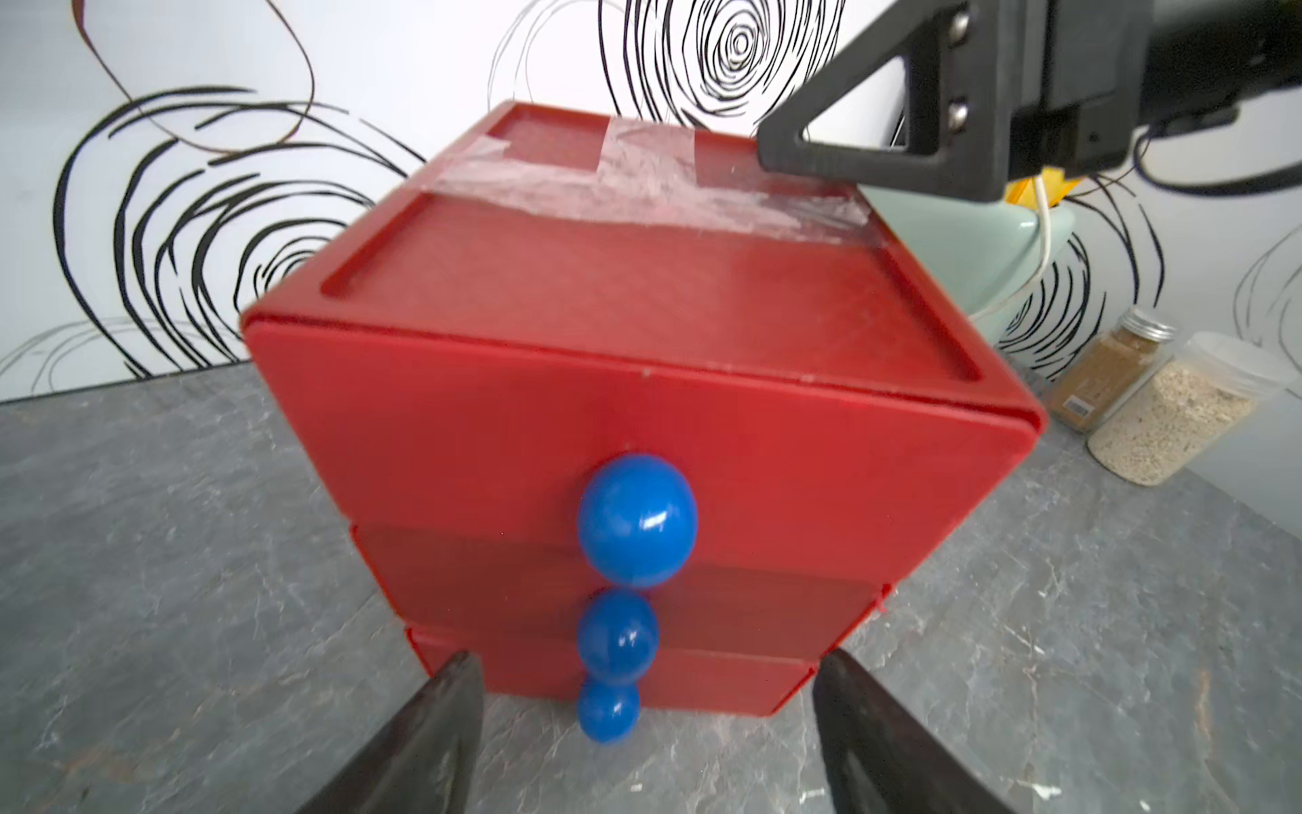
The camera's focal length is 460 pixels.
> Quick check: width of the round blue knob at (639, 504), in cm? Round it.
Around 3 cm across.
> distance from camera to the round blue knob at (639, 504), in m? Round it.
It's 0.11 m away.
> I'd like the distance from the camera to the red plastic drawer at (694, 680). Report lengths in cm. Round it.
Depth: 22 cm.
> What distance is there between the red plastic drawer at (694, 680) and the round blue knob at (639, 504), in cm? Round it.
15 cm or so.
